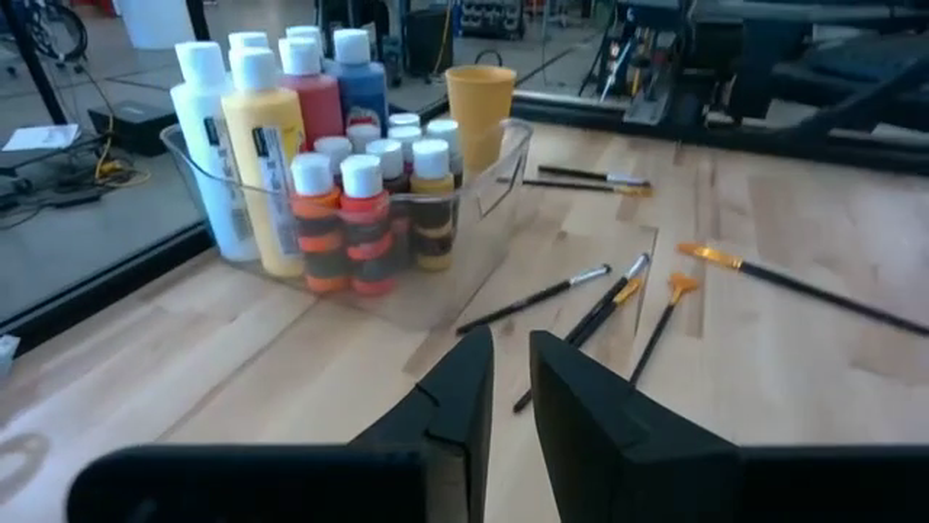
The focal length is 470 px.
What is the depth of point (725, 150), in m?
0.646
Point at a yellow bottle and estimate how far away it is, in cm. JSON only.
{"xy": [263, 103], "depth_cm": 30.6}
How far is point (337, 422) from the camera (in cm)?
26.0
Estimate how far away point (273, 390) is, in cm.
28.1
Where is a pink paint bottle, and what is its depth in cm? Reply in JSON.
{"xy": [314, 86], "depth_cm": 34.4}
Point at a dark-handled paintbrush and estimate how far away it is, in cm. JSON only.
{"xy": [694, 249], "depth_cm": 42.8}
